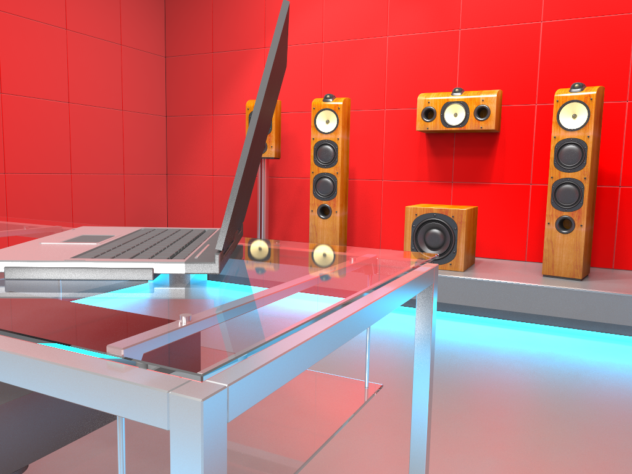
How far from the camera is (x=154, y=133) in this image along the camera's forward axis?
4.65 m

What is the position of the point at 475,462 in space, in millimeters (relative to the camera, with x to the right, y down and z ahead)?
(450, 636, 1543)

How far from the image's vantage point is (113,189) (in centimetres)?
429

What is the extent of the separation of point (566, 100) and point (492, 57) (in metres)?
0.79

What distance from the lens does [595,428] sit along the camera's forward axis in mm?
1770

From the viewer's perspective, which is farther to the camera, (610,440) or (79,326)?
(610,440)

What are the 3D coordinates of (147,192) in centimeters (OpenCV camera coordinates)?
(-142, -38, 462)

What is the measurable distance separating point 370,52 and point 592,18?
1.41 meters

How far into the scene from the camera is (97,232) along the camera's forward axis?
80 centimetres

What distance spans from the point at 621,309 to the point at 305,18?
290 centimetres

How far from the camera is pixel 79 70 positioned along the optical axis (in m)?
3.93

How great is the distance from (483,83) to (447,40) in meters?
0.38

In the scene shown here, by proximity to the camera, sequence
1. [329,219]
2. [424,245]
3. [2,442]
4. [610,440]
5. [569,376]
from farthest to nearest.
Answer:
[329,219] > [424,245] > [569,376] > [610,440] > [2,442]

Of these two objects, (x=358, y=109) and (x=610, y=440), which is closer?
(x=610, y=440)

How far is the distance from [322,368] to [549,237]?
1.55 meters

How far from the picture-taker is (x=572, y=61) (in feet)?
10.9

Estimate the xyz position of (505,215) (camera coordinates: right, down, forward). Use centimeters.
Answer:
(124, -14, 358)

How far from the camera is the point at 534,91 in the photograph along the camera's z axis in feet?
11.3

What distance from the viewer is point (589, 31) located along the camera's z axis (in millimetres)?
3268

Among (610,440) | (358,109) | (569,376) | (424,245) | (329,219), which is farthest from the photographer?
(358,109)

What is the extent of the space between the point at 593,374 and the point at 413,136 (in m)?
2.06

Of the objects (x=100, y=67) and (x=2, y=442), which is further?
(x=100, y=67)

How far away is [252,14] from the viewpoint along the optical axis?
4.28 metres
